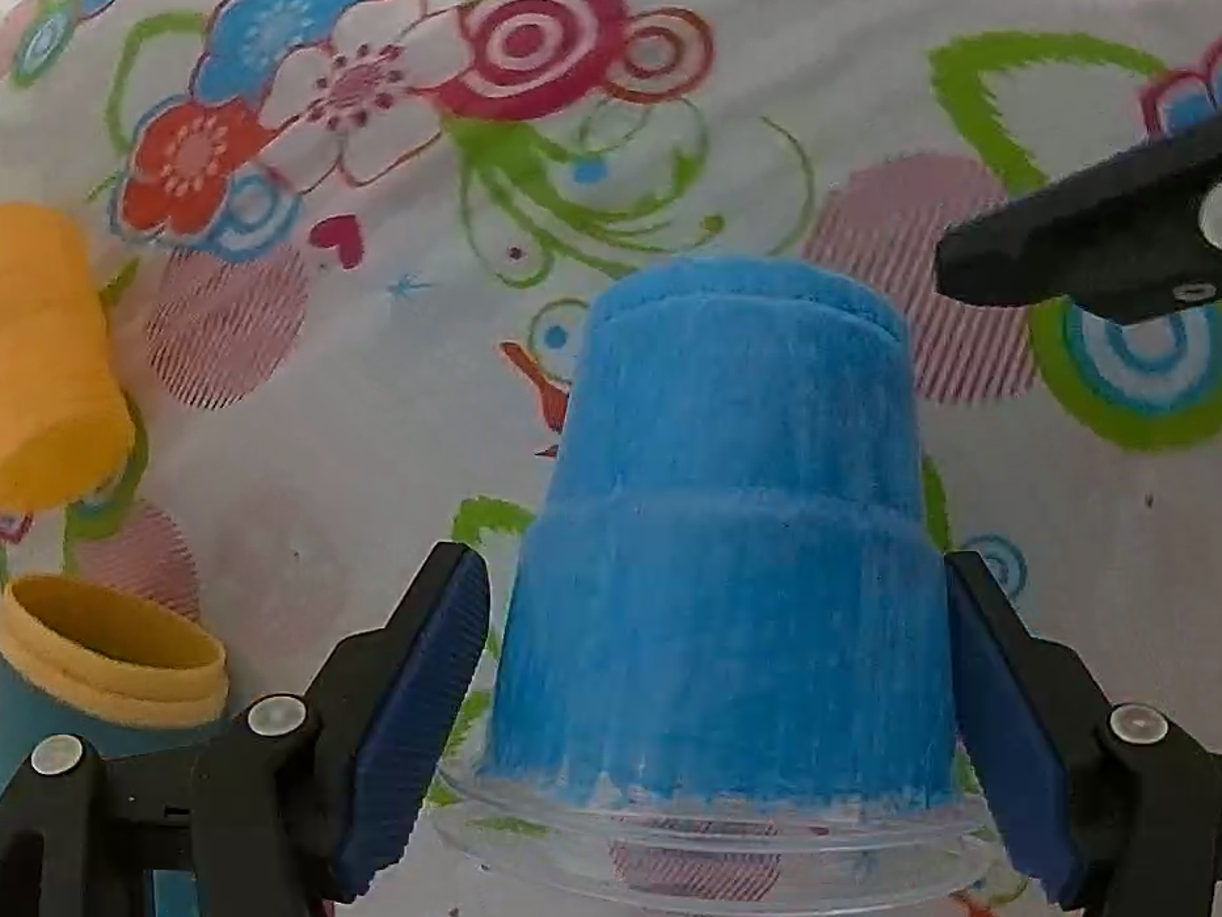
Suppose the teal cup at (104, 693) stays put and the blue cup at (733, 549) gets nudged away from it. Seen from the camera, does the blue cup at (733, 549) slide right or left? right
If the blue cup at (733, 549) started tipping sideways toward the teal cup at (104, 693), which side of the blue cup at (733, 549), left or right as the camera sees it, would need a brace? left
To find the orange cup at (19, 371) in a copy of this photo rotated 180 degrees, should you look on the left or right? right
